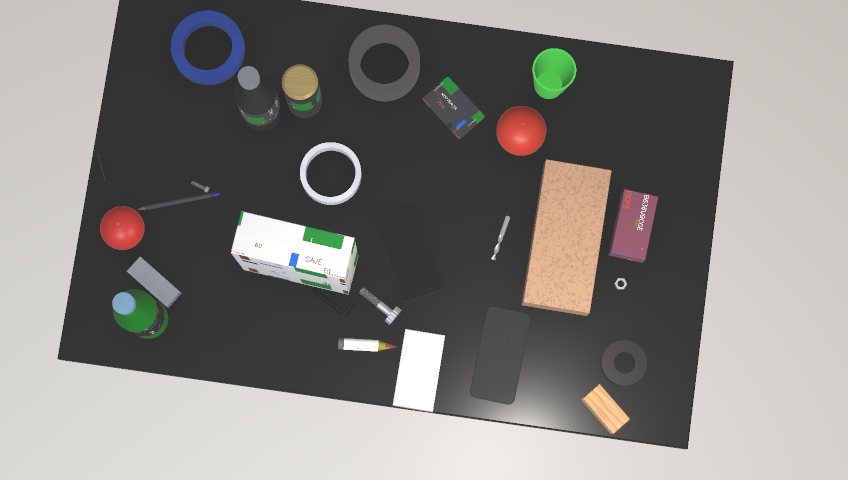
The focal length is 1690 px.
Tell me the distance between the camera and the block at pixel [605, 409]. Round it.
~251cm
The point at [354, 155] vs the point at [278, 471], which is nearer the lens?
The point at [354, 155]
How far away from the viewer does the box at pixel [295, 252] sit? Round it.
~237cm
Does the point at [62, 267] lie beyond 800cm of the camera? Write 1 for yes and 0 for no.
0
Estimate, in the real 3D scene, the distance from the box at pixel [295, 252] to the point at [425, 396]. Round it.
~31cm
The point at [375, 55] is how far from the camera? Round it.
~261cm
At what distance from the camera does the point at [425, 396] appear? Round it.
~251cm
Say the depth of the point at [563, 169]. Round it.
~254cm
